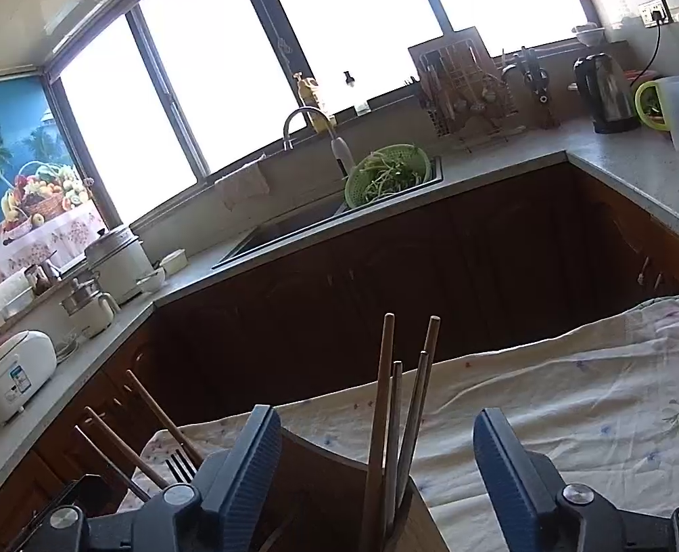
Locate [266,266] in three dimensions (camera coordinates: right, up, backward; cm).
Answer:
(-22.3, 3.0, -125.4)

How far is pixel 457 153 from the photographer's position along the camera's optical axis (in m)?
1.37

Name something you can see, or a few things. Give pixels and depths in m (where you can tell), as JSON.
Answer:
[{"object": "green colander", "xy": [385, 172], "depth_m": 1.335}, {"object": "fork", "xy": [182, 467]}, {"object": "kettle", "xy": [602, 90], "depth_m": 0.874}, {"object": "wooden stick", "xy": [383, 383]}]

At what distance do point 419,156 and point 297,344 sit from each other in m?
0.73

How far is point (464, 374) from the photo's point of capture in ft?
1.37

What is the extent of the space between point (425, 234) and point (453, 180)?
16.7cm

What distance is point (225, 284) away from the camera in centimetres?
131.1

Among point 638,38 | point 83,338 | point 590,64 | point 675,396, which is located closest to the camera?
point 675,396

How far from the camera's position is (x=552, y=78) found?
1180 mm

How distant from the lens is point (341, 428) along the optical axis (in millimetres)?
446

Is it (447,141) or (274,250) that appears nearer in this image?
(274,250)

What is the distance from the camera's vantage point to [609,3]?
112.8 cm

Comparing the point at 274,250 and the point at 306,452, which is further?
the point at 274,250

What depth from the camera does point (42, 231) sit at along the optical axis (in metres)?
1.68

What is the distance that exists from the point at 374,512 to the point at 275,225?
1.52 m

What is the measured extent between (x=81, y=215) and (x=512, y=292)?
211.6cm

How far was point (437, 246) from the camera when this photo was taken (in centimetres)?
111.8

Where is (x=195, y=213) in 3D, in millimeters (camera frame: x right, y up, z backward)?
(-672, 295, -1856)
